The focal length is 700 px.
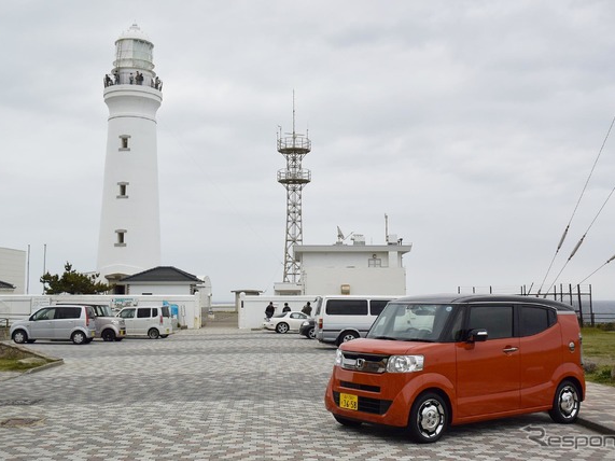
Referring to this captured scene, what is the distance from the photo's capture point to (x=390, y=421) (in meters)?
8.28

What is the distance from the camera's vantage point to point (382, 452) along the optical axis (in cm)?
789

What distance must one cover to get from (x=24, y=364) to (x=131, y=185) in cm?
3208

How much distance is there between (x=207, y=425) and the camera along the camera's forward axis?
964 centimetres

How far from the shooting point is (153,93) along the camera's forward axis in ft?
165

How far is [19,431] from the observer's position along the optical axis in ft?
31.0

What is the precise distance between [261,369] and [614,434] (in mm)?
9674

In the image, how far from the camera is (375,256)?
48.9 m

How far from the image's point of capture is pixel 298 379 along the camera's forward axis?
594 inches

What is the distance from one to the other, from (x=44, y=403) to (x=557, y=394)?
8.32 meters

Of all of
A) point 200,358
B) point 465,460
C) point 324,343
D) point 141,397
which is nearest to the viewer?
point 465,460

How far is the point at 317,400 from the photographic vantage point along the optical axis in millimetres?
12061

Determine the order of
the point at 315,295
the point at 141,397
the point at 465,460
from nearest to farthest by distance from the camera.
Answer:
the point at 465,460 → the point at 141,397 → the point at 315,295

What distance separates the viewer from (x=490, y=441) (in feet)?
28.0

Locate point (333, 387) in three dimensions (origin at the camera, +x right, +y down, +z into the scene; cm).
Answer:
(34, 206, 914)

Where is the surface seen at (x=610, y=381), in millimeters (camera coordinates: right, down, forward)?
(6095, 3048, 13969)

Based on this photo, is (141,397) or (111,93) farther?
(111,93)

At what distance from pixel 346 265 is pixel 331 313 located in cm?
2499

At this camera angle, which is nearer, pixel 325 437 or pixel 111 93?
pixel 325 437

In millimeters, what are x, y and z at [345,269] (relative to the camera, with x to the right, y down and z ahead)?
(2484, 2592, 45880)

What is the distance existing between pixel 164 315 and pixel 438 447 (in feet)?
88.0

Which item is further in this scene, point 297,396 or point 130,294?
point 130,294

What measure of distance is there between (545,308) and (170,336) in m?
26.6
